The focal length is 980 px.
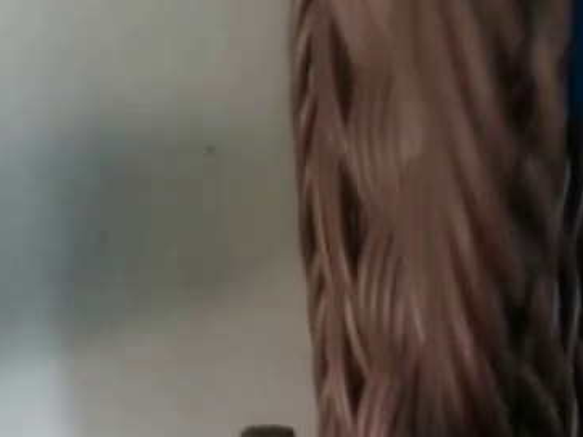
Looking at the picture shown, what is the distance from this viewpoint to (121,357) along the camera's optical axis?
163 millimetres

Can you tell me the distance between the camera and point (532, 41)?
10.8cm

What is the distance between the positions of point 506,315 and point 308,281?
70 mm

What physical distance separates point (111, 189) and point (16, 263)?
0.020 meters

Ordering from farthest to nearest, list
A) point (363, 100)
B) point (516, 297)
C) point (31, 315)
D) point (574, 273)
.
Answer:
1. point (574, 273)
2. point (31, 315)
3. point (363, 100)
4. point (516, 297)

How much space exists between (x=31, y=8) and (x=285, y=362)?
76 millimetres

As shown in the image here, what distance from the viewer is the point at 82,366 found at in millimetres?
159

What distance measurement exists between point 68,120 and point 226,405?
57mm

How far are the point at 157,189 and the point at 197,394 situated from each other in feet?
0.119

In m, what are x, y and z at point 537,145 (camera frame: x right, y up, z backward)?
(0.026, 0.008, -0.109)

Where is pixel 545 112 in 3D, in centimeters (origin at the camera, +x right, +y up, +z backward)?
(2.7, 1.1, -10.9)

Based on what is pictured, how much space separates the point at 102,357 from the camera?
161 millimetres

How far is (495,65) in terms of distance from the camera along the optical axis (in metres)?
0.108

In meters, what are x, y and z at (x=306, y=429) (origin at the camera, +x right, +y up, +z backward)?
(0.003, -0.039, -0.183)

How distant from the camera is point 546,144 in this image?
110mm

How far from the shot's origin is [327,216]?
155 mm

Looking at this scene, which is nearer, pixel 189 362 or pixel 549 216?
pixel 549 216

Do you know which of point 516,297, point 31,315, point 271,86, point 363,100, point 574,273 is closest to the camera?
point 516,297

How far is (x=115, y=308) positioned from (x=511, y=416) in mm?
74

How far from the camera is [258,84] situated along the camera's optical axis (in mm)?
174

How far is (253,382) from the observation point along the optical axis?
176 mm

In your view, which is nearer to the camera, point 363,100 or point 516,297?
point 516,297

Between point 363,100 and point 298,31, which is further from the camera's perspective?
point 298,31
